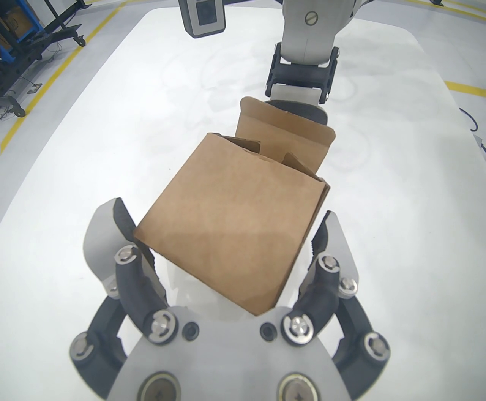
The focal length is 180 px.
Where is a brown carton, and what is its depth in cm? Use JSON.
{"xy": [243, 198], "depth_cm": 10.0}
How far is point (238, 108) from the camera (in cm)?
24.3
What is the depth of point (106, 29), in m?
1.73
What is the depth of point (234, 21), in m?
0.34
